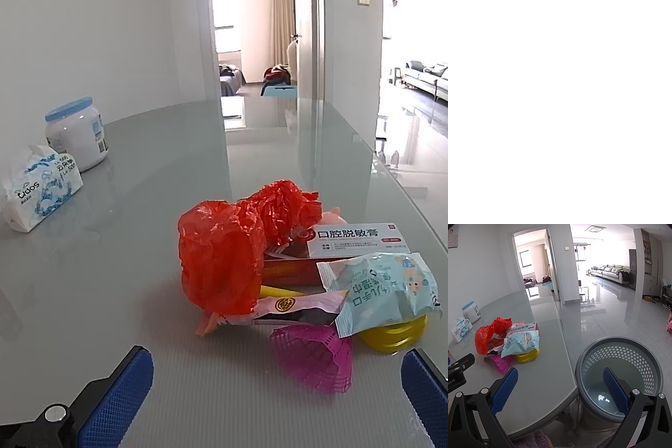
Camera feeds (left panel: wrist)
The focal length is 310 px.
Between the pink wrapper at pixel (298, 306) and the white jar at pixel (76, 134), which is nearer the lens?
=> The pink wrapper.
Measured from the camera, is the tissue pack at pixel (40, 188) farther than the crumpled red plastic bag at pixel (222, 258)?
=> Yes.
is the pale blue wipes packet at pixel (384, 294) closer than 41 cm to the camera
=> Yes.
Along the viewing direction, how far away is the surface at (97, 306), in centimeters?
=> 32.0 cm.
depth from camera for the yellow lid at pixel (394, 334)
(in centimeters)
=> 20.6 cm.
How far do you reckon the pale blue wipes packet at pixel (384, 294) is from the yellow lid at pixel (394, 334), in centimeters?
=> 3.9 cm.
